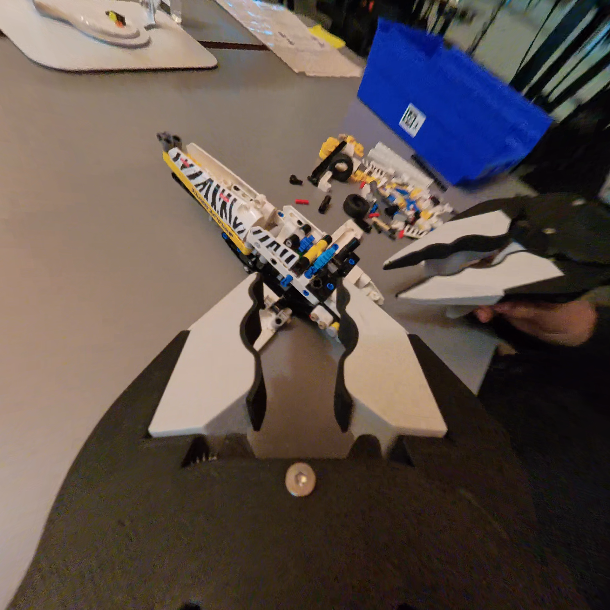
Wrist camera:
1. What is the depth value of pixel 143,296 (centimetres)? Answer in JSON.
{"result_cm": 18.4}
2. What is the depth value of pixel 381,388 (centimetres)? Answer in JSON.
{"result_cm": 7.3}
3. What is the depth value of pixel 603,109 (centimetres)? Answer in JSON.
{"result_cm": 142.9}
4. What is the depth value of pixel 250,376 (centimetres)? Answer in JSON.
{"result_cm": 7.6}
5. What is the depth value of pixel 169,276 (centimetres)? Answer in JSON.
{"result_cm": 19.8}
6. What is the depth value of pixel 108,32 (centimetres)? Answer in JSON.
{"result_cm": 31.0}
